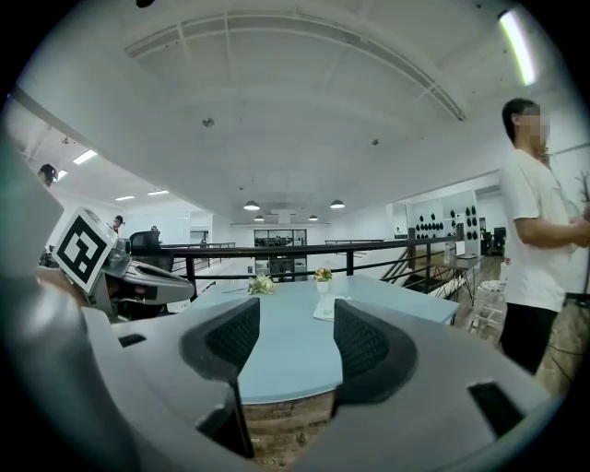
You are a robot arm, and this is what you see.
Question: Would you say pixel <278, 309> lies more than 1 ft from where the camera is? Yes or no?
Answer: Yes

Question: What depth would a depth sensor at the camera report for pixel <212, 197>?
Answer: From where the picture was taken, pixel <212, 197> is about 15.1 ft away.

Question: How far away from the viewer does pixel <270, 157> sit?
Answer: The depth of pixel <270, 157> is 11.4 ft.

